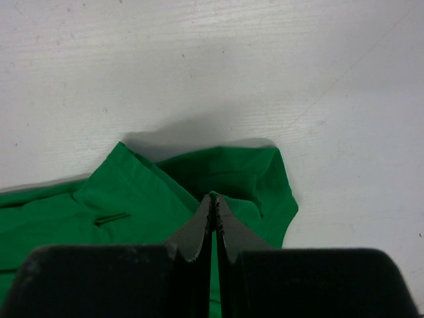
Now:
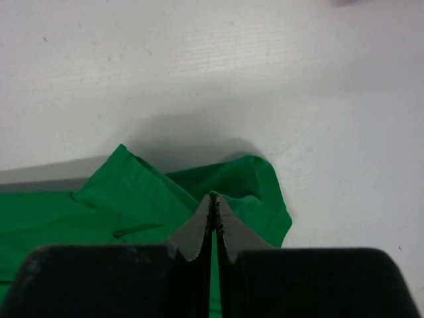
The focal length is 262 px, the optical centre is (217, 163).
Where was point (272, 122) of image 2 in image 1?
[276, 90]
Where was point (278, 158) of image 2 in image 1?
[283, 134]
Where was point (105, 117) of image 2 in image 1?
[72, 86]
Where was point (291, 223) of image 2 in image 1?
[297, 210]
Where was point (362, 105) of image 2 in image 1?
[390, 67]
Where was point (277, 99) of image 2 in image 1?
[283, 60]
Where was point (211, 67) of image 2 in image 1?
[199, 19]
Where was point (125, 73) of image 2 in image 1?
[92, 29]
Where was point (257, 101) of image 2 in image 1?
[258, 63]
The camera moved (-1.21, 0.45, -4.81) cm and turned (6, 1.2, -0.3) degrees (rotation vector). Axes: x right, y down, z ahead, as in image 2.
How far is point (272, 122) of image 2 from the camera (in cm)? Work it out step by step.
In image 1: (276, 90)
Lens distortion: small
Corrected for the turn = (276, 90) rotated by (-6, -1.2, 0.3) degrees = (269, 119)
Parallax in x = 269 − 272 = -3 px, too small to triangulate
Depth by eye ≈ 29.5 cm
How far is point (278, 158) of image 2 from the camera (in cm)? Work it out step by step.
In image 1: (283, 134)
Lens distortion: small
Corrected for the turn = (283, 134) rotated by (-6, -1.2, 0.3) degrees = (277, 162)
Parallax in y = 162 − 158 = 4 px, too small to triangulate
Depth by eye ≈ 30.8 cm
